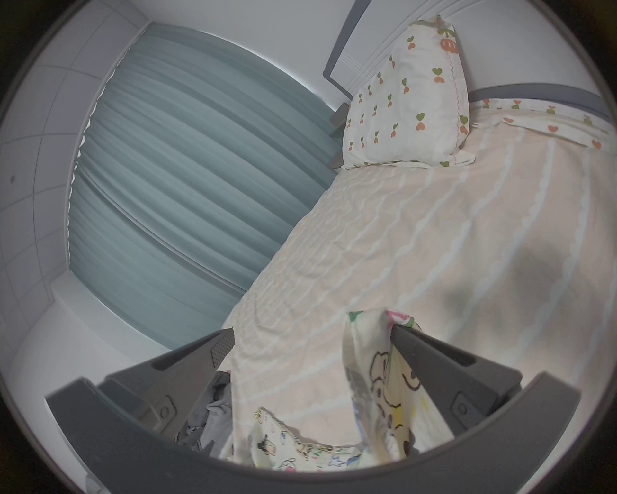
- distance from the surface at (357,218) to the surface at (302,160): 93.7 cm
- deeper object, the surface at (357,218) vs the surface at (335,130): The surface at (335,130)
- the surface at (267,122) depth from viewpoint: 102.5 cm
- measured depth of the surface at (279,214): 130.9 cm
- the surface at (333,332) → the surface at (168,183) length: 155.0 cm
